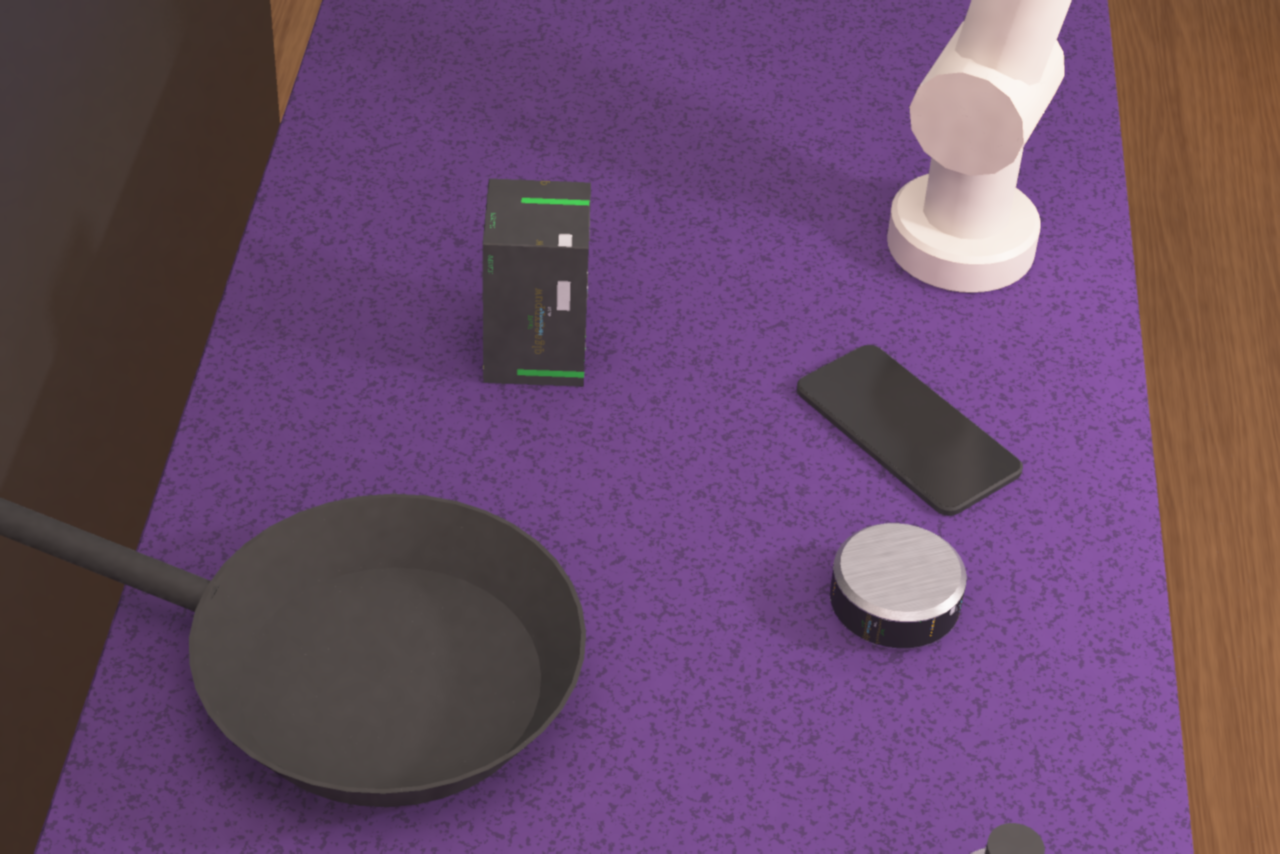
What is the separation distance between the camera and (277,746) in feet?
4.603

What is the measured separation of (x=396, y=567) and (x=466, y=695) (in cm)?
11.7

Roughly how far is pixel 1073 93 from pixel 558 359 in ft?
1.847

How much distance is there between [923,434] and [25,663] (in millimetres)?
682

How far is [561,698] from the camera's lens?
1390 mm

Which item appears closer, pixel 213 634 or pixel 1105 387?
pixel 213 634

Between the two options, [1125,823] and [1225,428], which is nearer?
[1125,823]

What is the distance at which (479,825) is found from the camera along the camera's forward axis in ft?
4.502

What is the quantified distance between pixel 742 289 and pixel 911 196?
0.498 feet

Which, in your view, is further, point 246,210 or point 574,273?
point 246,210

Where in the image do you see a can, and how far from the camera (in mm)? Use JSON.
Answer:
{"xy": [897, 586], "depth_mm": 1476}

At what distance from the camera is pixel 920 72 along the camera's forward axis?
194.6 cm

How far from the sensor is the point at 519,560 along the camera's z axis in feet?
4.870

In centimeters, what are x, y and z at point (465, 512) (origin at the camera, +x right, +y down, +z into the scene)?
(-11.2, 5.5, 149.8)

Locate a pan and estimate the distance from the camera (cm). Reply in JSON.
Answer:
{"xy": [366, 640], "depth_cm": 146.6}

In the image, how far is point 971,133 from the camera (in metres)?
1.651

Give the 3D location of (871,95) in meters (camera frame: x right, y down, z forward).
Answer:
(0.190, -0.273, 1.919)

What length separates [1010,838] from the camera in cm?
122.3

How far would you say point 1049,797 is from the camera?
1405 millimetres
